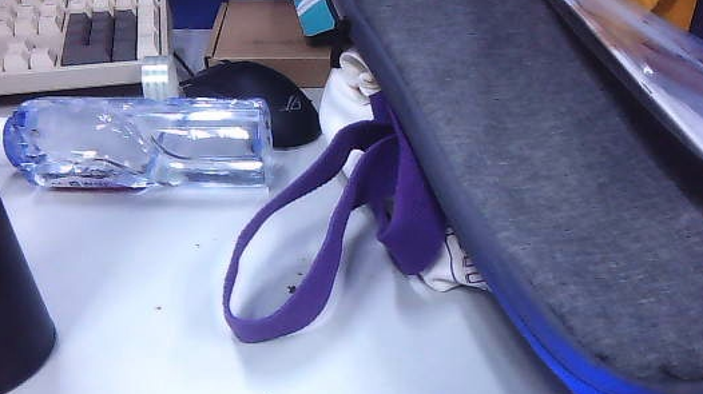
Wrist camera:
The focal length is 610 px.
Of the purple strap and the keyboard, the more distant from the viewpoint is the keyboard.
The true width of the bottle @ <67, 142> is 5 cm.
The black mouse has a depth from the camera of 46 cm.
